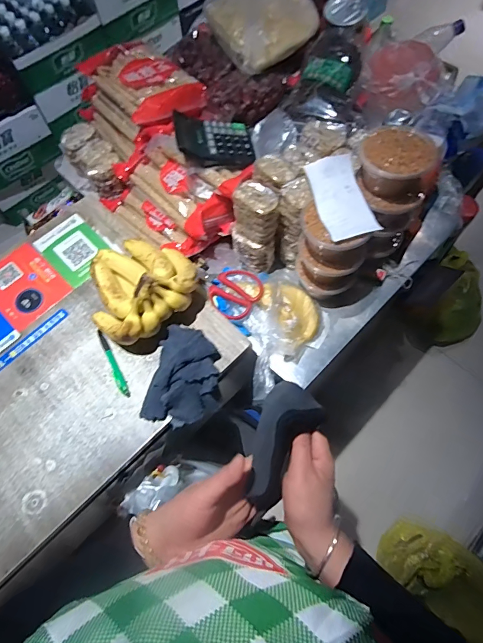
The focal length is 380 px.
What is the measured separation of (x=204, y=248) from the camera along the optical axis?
2.552 feet

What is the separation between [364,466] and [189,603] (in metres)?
1.276

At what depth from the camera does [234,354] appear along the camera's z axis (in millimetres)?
647

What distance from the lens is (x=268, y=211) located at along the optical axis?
615 mm

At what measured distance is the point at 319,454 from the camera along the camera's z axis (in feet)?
1.416

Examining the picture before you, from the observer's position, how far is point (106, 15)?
1572 millimetres

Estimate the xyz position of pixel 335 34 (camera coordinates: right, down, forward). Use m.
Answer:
(0.189, -0.580, 0.770)

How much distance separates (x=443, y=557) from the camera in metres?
1.009

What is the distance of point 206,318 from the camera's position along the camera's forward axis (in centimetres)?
68.0

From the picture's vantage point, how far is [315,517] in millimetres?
394

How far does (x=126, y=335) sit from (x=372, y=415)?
1.133 metres

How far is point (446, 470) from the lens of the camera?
4.256 feet

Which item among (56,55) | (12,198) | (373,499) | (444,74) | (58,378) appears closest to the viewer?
(58,378)

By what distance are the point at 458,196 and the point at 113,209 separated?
772mm

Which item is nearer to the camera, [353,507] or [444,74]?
[444,74]

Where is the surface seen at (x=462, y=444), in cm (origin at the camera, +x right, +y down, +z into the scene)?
(76.6, 42.7, 132.2)

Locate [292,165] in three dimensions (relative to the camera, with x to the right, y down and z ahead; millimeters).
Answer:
(89, -271, 661)

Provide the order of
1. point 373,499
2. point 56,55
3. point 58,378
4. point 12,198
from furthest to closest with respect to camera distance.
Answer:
1. point 12,198
2. point 56,55
3. point 373,499
4. point 58,378

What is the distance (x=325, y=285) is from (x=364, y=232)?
0.477 ft

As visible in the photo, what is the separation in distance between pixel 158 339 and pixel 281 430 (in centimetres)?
32.5

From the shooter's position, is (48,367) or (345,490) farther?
(345,490)

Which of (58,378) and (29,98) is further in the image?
(29,98)

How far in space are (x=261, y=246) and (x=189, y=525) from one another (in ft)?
1.567
